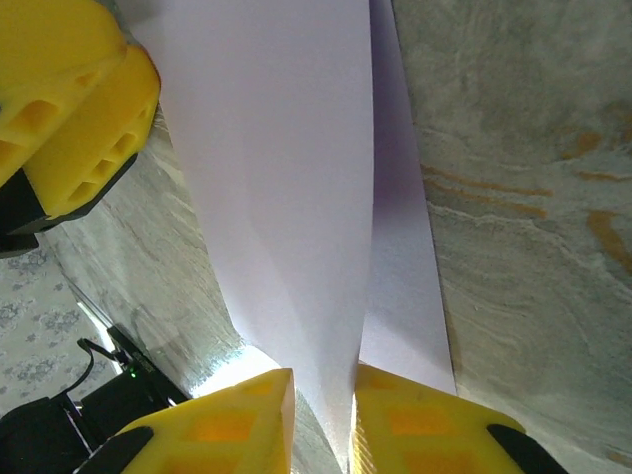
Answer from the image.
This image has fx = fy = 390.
**Depth of point [317, 137] from the viewer? Reply in plain English.**
The camera sees point [317, 137] at a depth of 9.0 cm.

**Point [266, 378] — depth? Reply in plain English.**
The camera sees point [266, 378] at a depth of 8.3 cm.

**So how far away from us is point [376, 119] in this picture? Reply in plain English.**
Relative to the camera, point [376, 119] sits at a depth of 7.7 cm.

**depth of point [275, 62]
Reply in plain English.**
Judging by eye, point [275, 62] is 8.9 cm from the camera.

**Camera-wise, point [242, 220] or point [309, 179], which is closer? Reply in plain English.**
The nearer to the camera, of point [242, 220] and point [309, 179], is point [309, 179].

**How far is point [280, 165] from me, looking through this camera? Reply in plain English.**
Measured from the camera, point [280, 165] is 10.4 cm away.

**How far is point [266, 378] away from point [275, 62]? Reply in plain English.**
Going straight from point [266, 378] to point [275, 62] covers 7.0 cm.

